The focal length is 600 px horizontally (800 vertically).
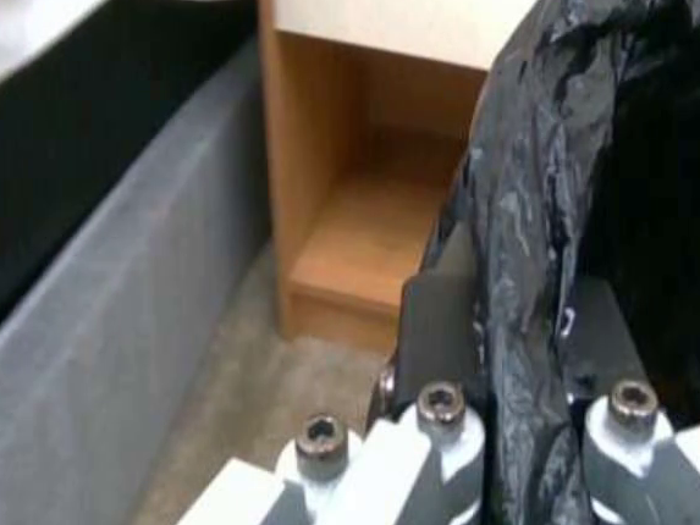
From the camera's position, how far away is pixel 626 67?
13.1 cm

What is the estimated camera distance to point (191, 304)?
616mm

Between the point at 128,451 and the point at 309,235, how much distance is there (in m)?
0.26

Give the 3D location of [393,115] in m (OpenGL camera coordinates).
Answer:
(0.065, 0.161, -0.868)

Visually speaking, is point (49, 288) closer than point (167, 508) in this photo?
Yes

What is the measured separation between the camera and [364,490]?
80 millimetres

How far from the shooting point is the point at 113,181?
538 millimetres

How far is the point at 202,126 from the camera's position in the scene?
624 mm

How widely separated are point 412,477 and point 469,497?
0.048 feet

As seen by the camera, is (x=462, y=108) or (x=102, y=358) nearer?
(x=102, y=358)

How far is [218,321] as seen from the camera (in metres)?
0.69

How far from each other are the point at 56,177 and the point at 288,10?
20.2cm

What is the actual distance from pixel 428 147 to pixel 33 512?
57.3 centimetres

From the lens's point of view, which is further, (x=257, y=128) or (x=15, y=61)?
(x=257, y=128)

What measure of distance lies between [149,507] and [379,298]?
25.9 cm

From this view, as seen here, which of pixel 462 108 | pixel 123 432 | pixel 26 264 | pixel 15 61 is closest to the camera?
pixel 15 61

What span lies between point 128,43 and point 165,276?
0.493 ft

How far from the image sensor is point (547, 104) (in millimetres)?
114

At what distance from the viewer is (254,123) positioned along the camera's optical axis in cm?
71.5

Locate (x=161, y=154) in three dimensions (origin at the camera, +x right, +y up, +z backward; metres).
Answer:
(-0.171, 0.076, -0.584)

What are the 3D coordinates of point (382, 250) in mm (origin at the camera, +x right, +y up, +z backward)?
(39, 11, -685)

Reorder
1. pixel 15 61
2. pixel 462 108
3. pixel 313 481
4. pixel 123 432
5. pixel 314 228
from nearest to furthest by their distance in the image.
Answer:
pixel 313 481, pixel 15 61, pixel 123 432, pixel 314 228, pixel 462 108

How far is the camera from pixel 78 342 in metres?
0.44
